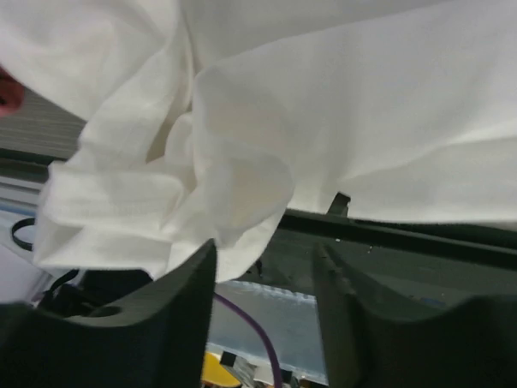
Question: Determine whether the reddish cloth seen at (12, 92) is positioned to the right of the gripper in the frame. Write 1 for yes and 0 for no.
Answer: 0

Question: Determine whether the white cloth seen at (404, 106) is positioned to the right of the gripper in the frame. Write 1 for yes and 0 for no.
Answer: 1

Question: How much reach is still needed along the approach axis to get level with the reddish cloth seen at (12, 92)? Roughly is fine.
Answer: 8 cm.

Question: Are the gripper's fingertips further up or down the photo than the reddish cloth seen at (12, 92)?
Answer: Down.

